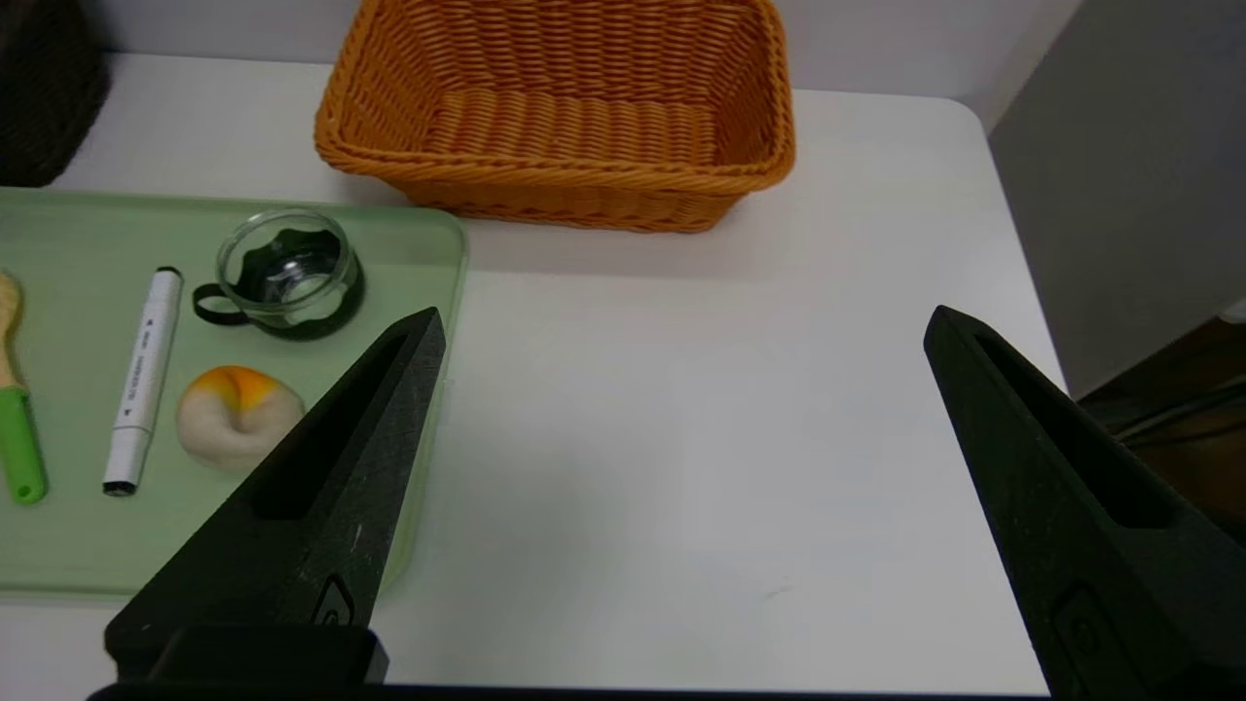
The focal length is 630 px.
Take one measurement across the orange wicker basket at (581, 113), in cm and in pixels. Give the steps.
Actual size ≈ 29.0 cm
Edge pixels: (317, 115), (791, 115)
Size in pixels = 791 − 317 = 474 px
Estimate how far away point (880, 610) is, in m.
0.339
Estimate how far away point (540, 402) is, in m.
0.391
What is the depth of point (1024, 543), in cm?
8.6
